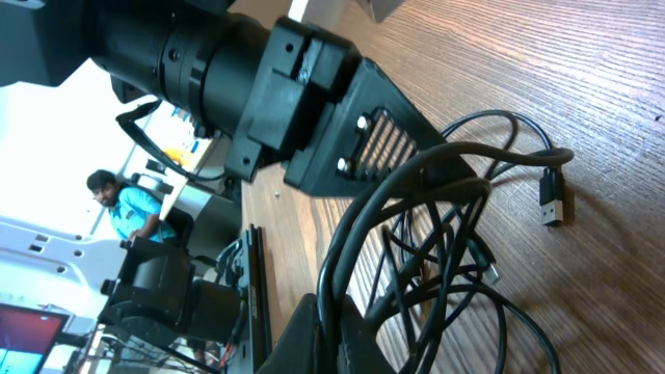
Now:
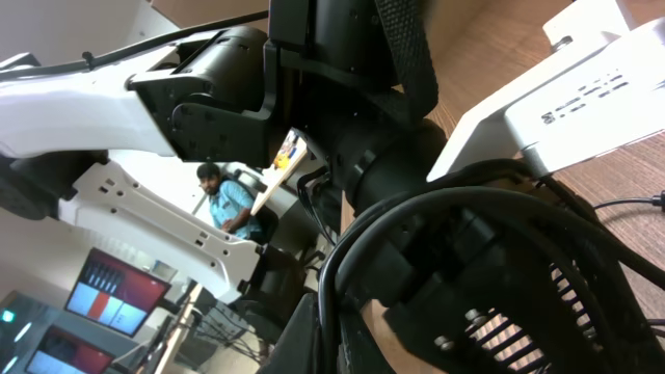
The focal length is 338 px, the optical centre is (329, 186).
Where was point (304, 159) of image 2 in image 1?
[211, 152]
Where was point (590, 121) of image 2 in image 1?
moved
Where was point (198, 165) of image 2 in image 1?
[88, 175]
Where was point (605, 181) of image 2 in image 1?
[467, 110]
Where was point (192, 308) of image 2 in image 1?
[103, 335]
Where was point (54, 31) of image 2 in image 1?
out of view
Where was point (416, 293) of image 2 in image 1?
moved
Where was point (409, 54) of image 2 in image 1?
moved
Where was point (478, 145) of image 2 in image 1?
moved
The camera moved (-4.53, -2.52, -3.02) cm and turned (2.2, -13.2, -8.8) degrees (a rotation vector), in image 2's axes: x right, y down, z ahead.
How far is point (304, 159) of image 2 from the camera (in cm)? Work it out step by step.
Same point in image 1: (211, 152)
Lens distortion: small
Without the rotation = (211, 152) rotated by (-2.2, 13.2, 8.8) degrees = (298, 155)
Disparity in x = 298 − 304 = -6 px, too small to triangulate
Depth by eye ≈ 246.6 cm
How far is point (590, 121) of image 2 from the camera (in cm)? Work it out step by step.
Same point in image 1: it moved, so can't triangulate
Depth by eye ≈ 9.1 cm
